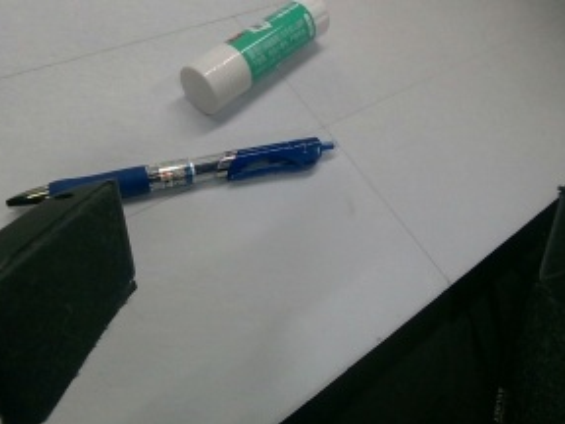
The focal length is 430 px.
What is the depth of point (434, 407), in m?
0.255
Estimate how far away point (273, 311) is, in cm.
18.3
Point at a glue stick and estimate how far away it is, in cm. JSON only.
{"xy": [222, 73], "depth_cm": 20.4}
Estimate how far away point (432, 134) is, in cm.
25.4
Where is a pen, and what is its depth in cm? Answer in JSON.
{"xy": [291, 156], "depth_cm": 21.1}
